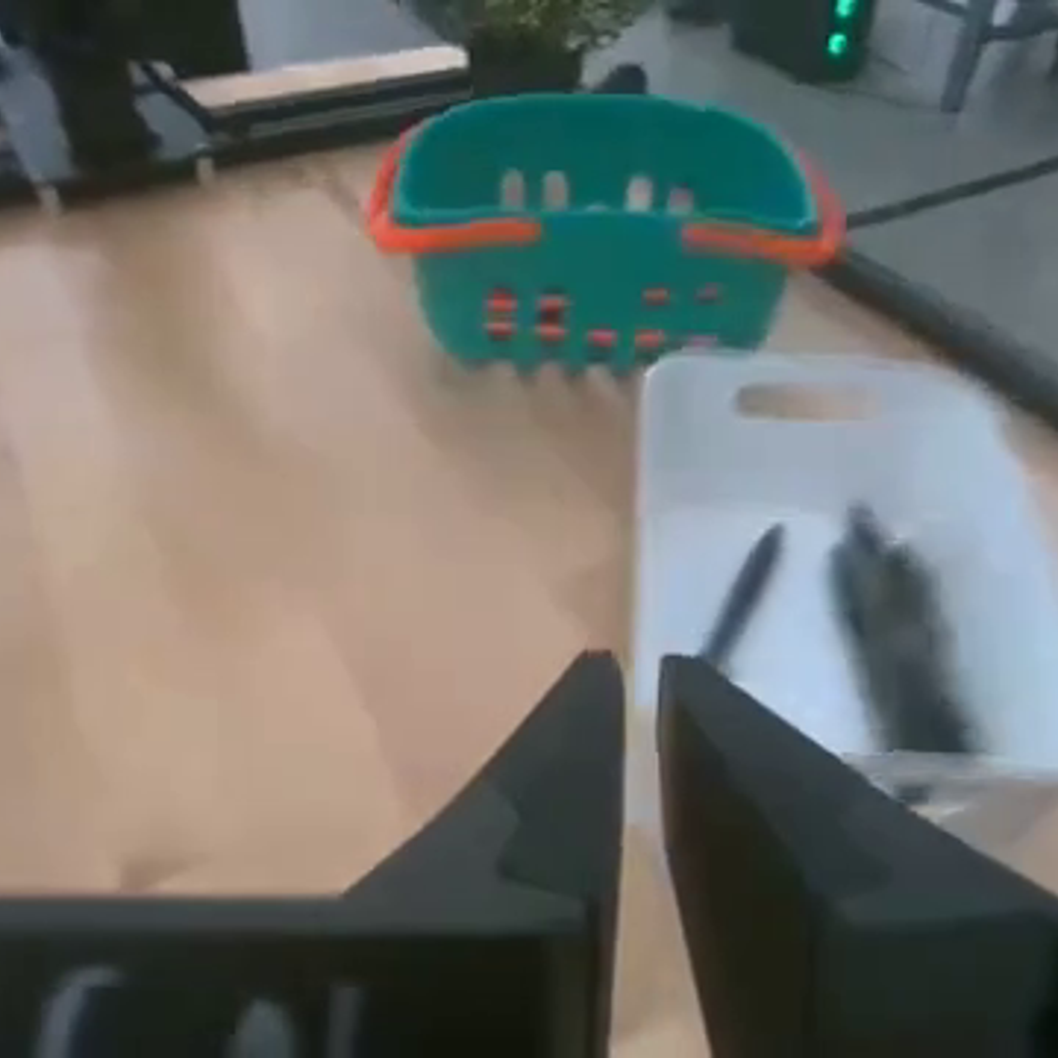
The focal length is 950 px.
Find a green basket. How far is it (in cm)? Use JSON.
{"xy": [601, 216], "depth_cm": 44.7}
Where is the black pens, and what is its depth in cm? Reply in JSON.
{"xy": [889, 636], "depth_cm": 39.1}
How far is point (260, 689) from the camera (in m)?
0.374
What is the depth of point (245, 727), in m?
0.361
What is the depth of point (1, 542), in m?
0.428
